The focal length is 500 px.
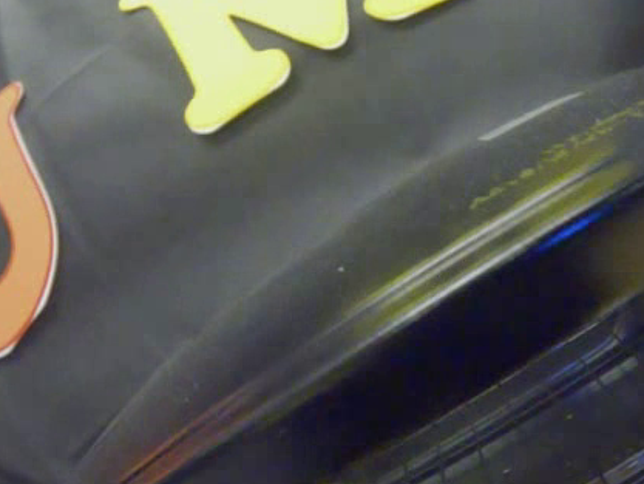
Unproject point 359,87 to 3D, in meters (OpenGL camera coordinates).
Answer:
(0.022, 0.170, -0.463)

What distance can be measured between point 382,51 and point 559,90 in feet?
0.586

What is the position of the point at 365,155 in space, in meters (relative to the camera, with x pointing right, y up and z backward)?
(0.035, 0.092, -0.463)

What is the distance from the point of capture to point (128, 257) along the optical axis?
501mm

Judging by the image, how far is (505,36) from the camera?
1.434 ft

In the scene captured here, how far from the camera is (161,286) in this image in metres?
0.496

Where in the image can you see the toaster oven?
(606, 288)

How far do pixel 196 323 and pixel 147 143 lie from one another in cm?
22.0

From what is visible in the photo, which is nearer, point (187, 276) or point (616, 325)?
point (616, 325)

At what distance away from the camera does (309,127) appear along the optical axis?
0.472 m

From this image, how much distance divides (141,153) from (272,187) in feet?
0.532

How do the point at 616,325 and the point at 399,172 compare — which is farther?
the point at 399,172

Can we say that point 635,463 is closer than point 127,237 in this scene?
Yes

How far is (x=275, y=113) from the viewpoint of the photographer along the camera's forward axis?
47.7 centimetres

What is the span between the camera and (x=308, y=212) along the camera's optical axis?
0.472 meters

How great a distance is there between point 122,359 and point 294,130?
0.317m

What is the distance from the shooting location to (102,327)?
0.507m

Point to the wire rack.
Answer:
(638, 435)

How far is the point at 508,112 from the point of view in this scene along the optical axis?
0.439 meters
